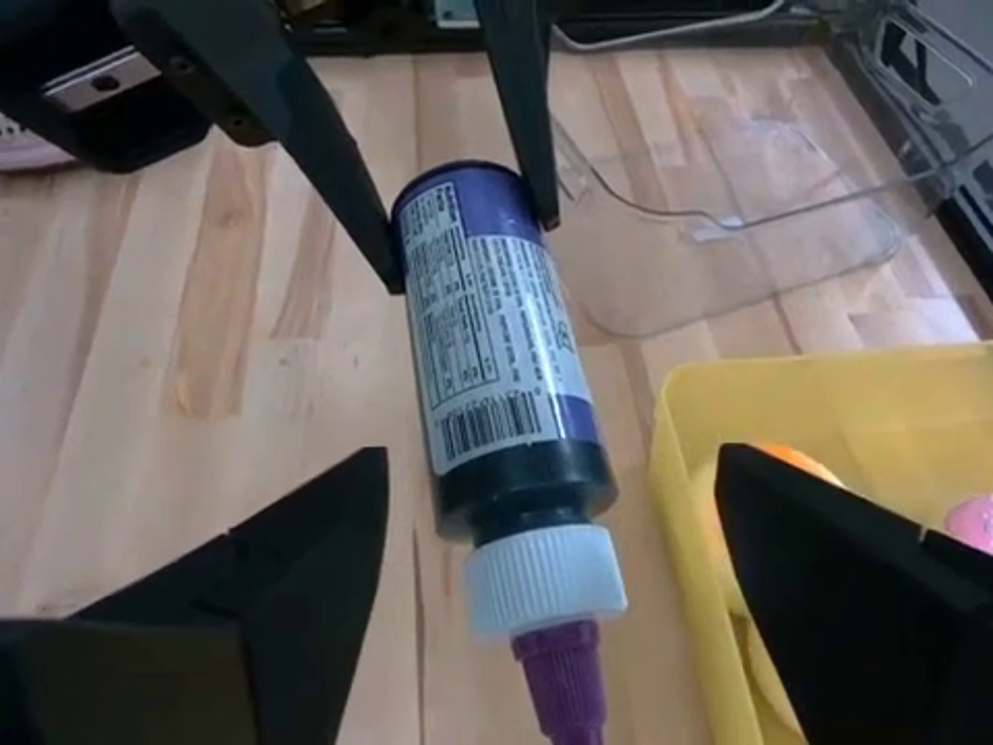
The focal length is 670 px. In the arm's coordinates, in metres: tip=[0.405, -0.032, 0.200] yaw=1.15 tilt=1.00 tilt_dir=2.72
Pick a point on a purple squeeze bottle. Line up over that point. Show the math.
Purple squeeze bottle: pixel (520, 464)
Spot straight below the gripper: (572, 484)
Gap right in the image: about -0.009 m
Gap up in the image: about 0.003 m
Image right, in the arm's axes = (cos(yaw), sin(yaw)) = (cos(1.15), sin(1.15)) = (0.408, 0.913)
Image up, in the arm's axes = (-sin(yaw), cos(yaw)) = (-0.913, 0.408)
Move = gap right * image right + gap up * image up = -0.009 * (0.408, 0.913) + 0.003 * (-0.913, 0.408) = (-0.006, -0.007) m
New position = tip + move = (0.405, -0.032) + (-0.006, -0.007) = (0.399, -0.039) m
Distance to move = sqrt((-0.006)^2 + (-0.007)^2) = 0.009 m
Lined up already (within 0.02 m)? 0.009 < 0.02, so yes
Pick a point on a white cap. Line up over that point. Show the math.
White cap: pixel (543, 580)
Spot straight below the gripper: (572, 484)
Gap right in the image: about -0.006 m
Gap up in the image: about -0.015 m
Image right, in the arm's axes = (cos(yaw), sin(yaw)) = (cos(1.15), sin(1.15)) = (0.408, 0.913)
Image up, in the arm's axes = (-sin(yaw), cos(yaw)) = (-0.913, 0.408)
Move = gap right * image right + gap up * image up = -0.006 * (0.408, 0.913) + (-0.015) * (-0.913, 0.408) = (0.011, -0.012) m
New position = tip + move = (0.405, -0.032) + (0.011, -0.012) = (0.416, -0.044) m
Distance to move = sqrt(0.011^2 + (-0.012)^2) = 0.016 m
Lined up already (within 0.02 m)? 0.016 < 0.02, so yes
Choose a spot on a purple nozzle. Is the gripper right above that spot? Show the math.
Purple nozzle: pixel (557, 654)
Spot straight below the gripper: (572, 484)
Gap right in the image: about -0.003 m
Gap up in the image: about -0.024 m
Image right, in the arm's axes = (cos(yaw), sin(yaw)) = (cos(1.15), sin(1.15)) = (0.408, 0.913)
Image up, in the arm's axes = (-sin(yaw), cos(yaw)) = (-0.913, 0.408)
Move = gap right * image right + gap up * image up = -0.003 * (0.408, 0.913) + (-0.024) * (-0.913, 0.408) = (0.021, -0.013) m
New position = tip + move = (0.405, -0.032) + (0.021, -0.013) = (0.426, -0.045) m
Distance to move = sqrt(0.021^2 + (-0.013)^2) = 0.025 m
Lined up (within 0.02 m)? 0.025 >= 0.02, so no
